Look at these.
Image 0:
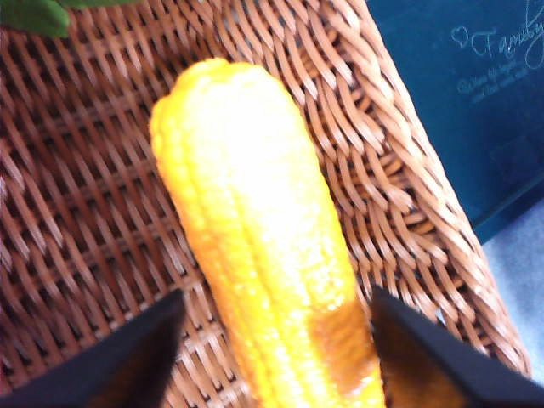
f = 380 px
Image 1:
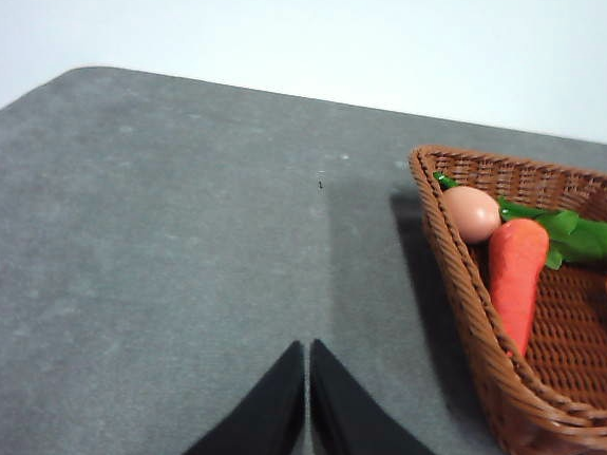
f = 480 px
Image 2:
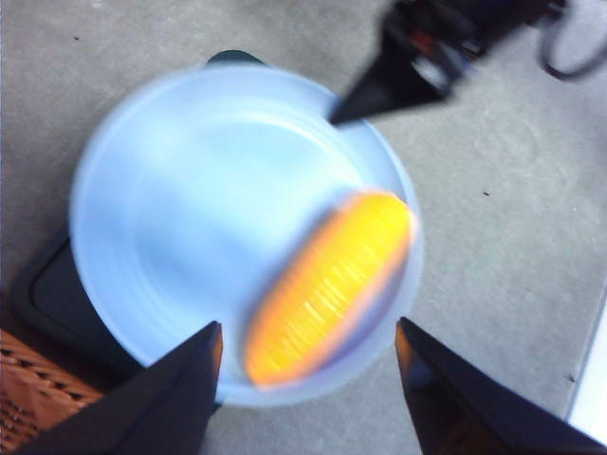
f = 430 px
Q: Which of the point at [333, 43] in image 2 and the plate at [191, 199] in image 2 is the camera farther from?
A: The point at [333, 43] in image 2 is farther.
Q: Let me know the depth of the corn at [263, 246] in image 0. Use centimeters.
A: 10.3 centimeters from the camera.
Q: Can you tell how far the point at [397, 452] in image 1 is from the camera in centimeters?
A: Around 7.3 centimeters.
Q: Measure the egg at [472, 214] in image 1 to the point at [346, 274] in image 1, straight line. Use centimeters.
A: They're about 11.1 centimeters apart.
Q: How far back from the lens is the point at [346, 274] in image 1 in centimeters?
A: Close to 35.5 centimeters.
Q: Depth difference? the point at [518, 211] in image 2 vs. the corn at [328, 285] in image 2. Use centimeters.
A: The point at [518, 211] in image 2 sits 12.5 centimeters further back.
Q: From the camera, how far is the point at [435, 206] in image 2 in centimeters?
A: Its depth is about 37.3 centimeters.
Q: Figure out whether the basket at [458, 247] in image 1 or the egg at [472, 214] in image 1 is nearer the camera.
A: The basket is closest.
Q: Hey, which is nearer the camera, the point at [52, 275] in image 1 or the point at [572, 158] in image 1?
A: The point at [52, 275] in image 1, I think.
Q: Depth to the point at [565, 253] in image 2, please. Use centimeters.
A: Approximately 38.0 centimeters.
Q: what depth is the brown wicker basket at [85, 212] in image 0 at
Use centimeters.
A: I'd estimate 13.0 centimeters.
